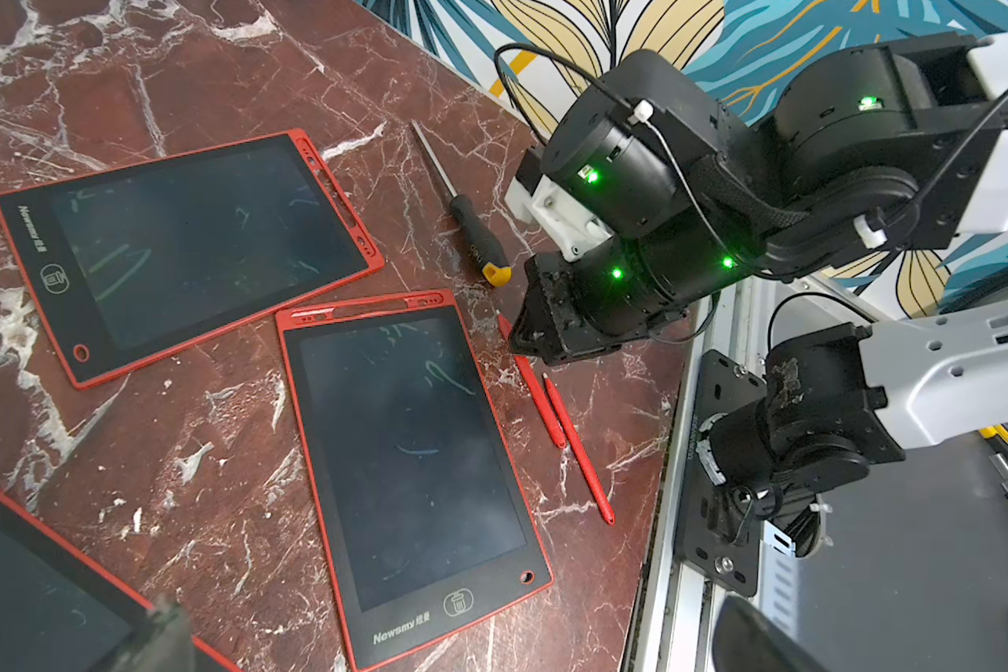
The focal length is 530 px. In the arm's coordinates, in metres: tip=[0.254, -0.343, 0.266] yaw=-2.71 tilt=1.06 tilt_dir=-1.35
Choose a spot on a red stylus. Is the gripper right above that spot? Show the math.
Red stylus: at (586, 466)
Going straight down, the gripper lands at: (294, 654)
Gap right in the picture ≈ 0.204 m
Gap up in the picture ≈ 0.121 m
Picture right, in the arm's axes = (cos(yaw), sin(yaw)) = (cos(-2.71), sin(-2.71)) = (-0.908, -0.418)
Picture up, in the arm's axes = (-sin(yaw), cos(yaw)) = (0.418, -0.908)
Move = gap right * picture right + gap up * picture up = 0.204 * (-0.908, -0.418) + 0.121 * (0.418, -0.908) = (-0.135, -0.195) m
Target = tip + move = (0.254, -0.343) + (-0.135, -0.195) = (0.119, -0.538) m
Length of the move = sqrt((-0.135)^2 + (-0.195)^2) = 0.237 m
Lined up (within 0.02 m)? 0.237 >= 0.02, so no
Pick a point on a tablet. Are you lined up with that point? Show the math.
Tablet: at (424, 514)
Going straight down, the gripper lands at: (294, 654)
Gap right in the picture ≈ 0.073 m
Gap up in the picture ≈ 0.077 m
Picture right, in the arm's axes = (cos(yaw), sin(yaw)) = (cos(-2.71), sin(-2.71)) = (-0.908, -0.418)
Picture up, in the arm's axes = (-sin(yaw), cos(yaw)) = (0.418, -0.908)
Move = gap right * picture right + gap up * picture up = 0.073 * (-0.908, -0.418) + 0.077 * (0.418, -0.908) = (-0.034, -0.100) m
Target = tip + move = (0.254, -0.343) + (-0.034, -0.100) = (0.220, -0.443) m
Length of the move = sqrt((-0.034)^2 + (-0.100)^2) = 0.106 m
Lined up (within 0.02 m)? 0.106 >= 0.02, so no
